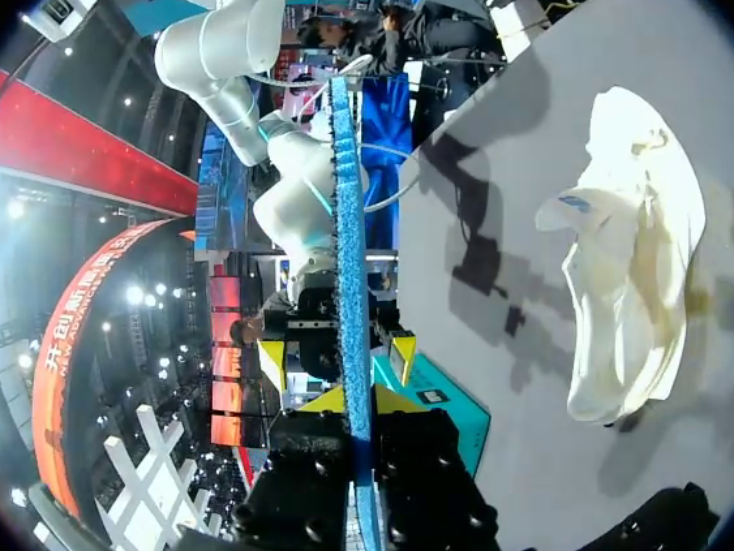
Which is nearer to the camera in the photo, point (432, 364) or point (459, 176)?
point (459, 176)

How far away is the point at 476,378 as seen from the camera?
466 millimetres

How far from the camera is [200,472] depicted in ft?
14.520

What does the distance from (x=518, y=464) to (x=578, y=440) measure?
0.136 metres

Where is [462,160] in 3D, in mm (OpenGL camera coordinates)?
(199, 244, -524)

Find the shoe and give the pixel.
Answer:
(626, 285)

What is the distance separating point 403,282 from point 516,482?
2.351ft

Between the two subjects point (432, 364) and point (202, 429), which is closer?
point (432, 364)

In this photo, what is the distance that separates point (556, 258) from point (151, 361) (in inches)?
235.20

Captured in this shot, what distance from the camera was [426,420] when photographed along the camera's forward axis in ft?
0.248

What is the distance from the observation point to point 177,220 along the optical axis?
14.644 feet

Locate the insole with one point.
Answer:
(350, 220)

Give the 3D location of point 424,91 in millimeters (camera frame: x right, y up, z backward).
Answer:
(519, 1728, -2131)

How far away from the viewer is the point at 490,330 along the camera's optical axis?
43.5cm

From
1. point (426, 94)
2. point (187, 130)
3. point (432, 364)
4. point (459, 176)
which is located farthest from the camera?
point (187, 130)

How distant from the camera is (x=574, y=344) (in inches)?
9.90

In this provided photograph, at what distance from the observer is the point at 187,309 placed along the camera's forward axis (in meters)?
5.012

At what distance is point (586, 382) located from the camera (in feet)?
0.476

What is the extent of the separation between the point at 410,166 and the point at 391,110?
73.83 inches
